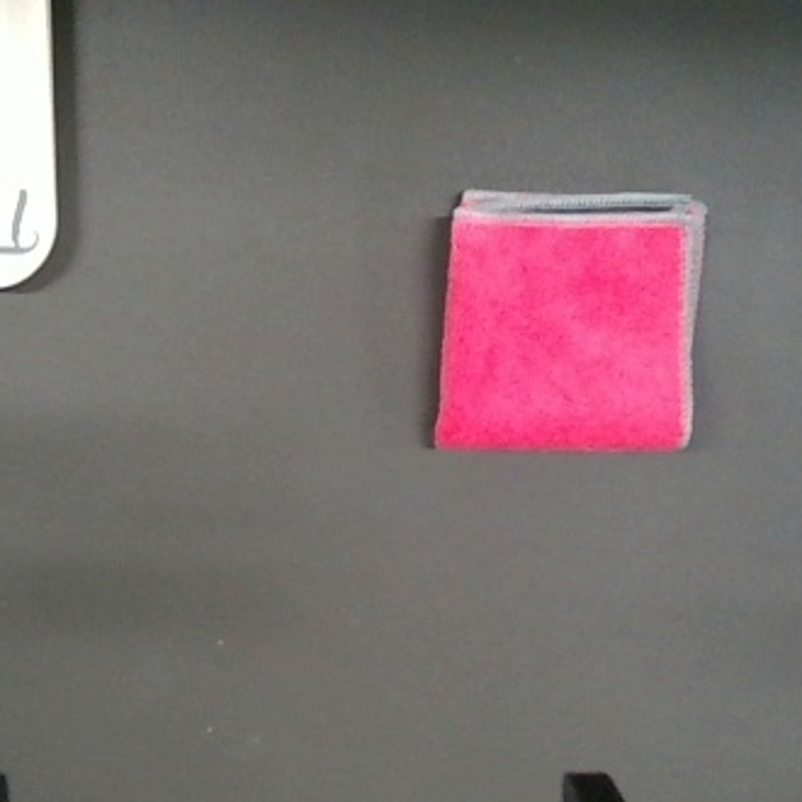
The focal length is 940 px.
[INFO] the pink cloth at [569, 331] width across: 12 cm
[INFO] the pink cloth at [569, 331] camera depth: 44 cm
